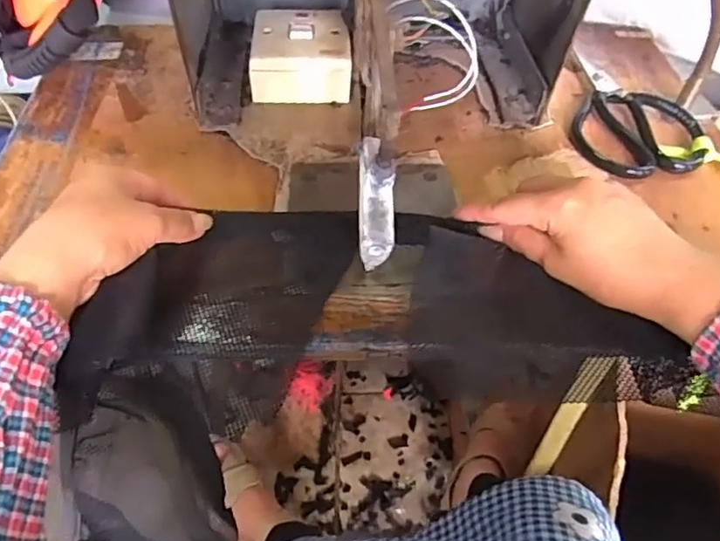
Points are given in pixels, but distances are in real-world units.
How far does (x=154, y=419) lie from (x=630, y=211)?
0.346m

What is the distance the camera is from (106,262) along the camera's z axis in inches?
12.33

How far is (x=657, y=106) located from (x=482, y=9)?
202mm

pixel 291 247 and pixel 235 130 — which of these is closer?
pixel 291 247

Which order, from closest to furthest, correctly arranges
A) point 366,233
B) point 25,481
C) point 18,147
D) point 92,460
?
point 25,481
point 366,233
point 92,460
point 18,147

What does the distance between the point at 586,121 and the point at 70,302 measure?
0.440 m

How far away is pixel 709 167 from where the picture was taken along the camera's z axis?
479 millimetres

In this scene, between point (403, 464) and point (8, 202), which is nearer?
point (8, 202)

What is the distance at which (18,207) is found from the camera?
419 mm

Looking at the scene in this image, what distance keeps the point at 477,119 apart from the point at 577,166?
0.311ft

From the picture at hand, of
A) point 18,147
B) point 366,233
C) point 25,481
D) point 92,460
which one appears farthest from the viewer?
point 18,147

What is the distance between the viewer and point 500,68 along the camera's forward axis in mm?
560

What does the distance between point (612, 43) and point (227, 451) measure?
70.7 cm

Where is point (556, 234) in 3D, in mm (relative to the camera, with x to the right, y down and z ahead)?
(122, -23, 368)

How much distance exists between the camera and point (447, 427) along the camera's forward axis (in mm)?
1137

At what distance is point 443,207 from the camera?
0.437m

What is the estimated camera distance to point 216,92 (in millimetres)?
507

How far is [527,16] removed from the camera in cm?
53.4

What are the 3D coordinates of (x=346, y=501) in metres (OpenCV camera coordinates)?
(-0.025, 0.411, 1.038)

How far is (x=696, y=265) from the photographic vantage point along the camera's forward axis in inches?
13.33

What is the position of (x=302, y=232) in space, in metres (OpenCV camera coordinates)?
(-0.042, -0.028, 0.418)

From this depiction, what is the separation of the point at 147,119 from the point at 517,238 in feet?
1.079
